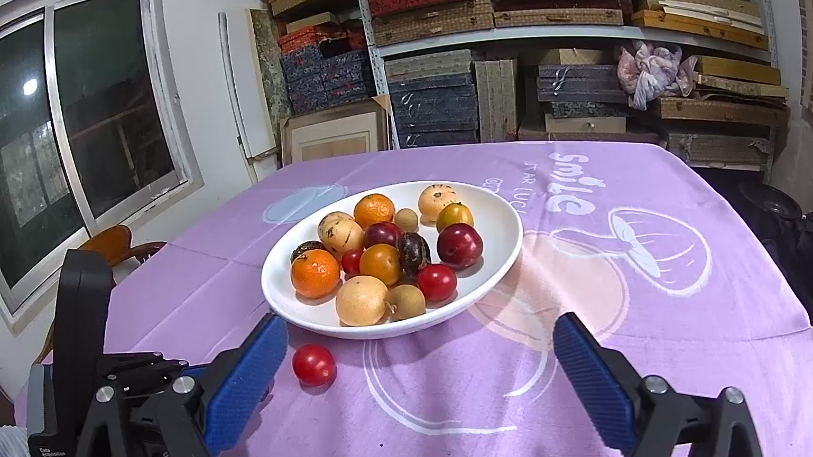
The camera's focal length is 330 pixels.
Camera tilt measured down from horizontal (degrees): 28
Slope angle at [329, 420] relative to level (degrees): 0
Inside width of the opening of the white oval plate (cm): 24.7
